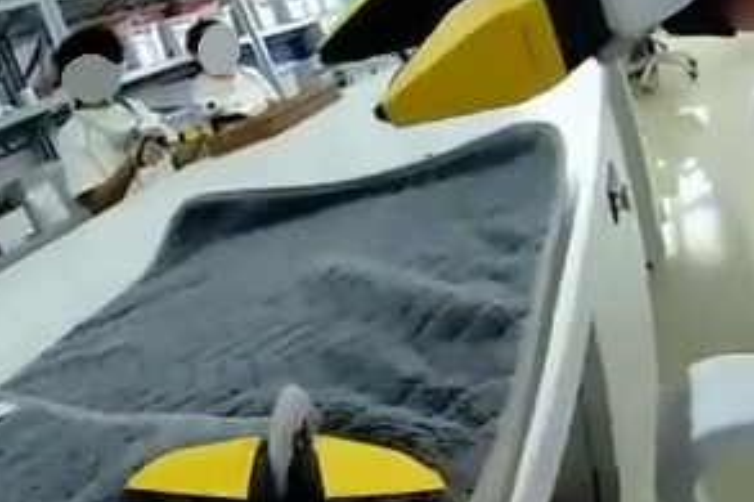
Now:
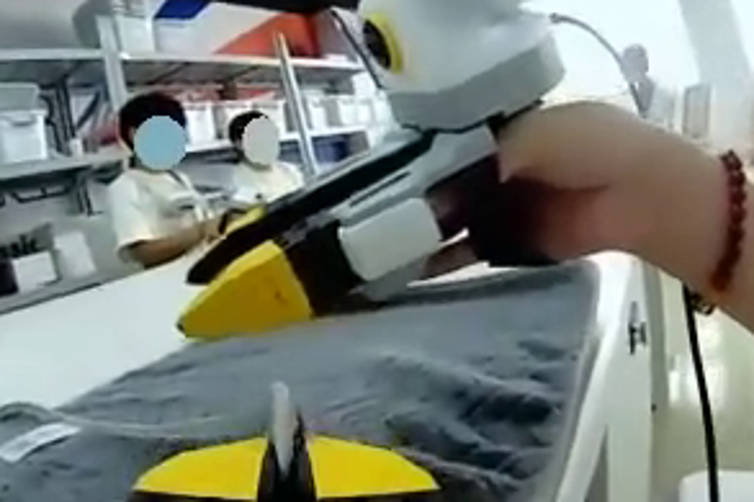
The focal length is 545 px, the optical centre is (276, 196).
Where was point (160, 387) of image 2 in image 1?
[105, 337]
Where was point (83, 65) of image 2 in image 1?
[20, 14]
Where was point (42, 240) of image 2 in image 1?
[15, 196]
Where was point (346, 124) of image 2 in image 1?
[296, 19]
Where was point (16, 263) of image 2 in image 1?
out of view
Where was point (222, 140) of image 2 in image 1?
[176, 57]
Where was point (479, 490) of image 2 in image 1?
[425, 446]
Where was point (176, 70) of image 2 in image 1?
out of view
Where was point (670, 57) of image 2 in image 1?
out of view
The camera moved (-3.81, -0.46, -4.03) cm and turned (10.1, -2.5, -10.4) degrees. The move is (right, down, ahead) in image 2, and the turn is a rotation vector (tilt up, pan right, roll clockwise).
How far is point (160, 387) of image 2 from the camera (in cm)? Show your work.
Same point in image 1: (105, 337)
Lens distortion: too large to triangulate
Estimated depth ≈ 36.3 cm
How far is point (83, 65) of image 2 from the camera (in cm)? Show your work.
Same point in image 1: (20, 14)
Lens distortion: too large to triangulate
Estimated depth ≈ 283.4 cm
